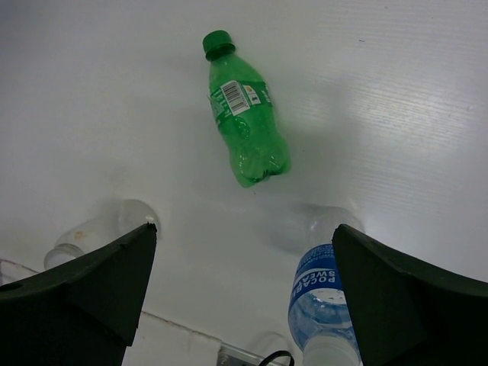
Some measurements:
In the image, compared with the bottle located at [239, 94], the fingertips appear lower.
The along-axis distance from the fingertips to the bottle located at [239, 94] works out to 16.5 centimetres.
